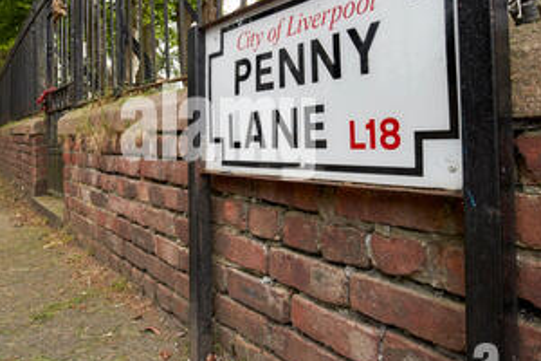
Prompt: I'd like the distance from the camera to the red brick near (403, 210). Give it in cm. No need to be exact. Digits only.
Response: 83

